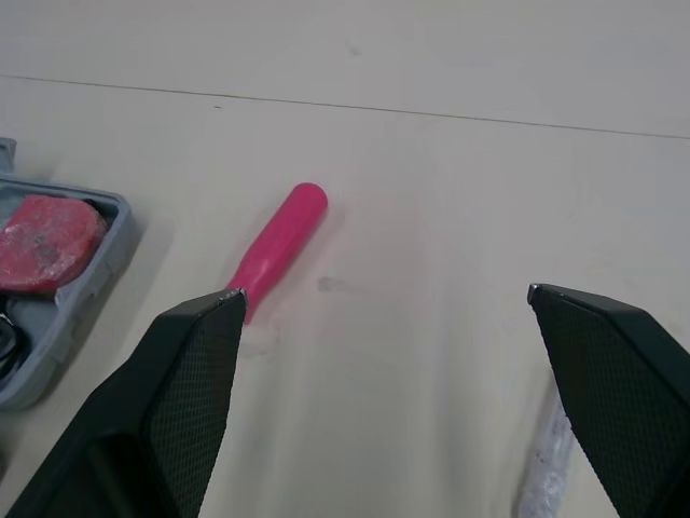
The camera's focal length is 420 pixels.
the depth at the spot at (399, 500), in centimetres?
17.2 centimetres

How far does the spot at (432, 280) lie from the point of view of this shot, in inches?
9.0 inches

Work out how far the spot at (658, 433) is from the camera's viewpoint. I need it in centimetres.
6.0 centimetres

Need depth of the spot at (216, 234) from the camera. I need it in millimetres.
249 millimetres

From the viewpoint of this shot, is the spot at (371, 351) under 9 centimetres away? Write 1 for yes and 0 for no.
0

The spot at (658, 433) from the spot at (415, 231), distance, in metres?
0.191 metres

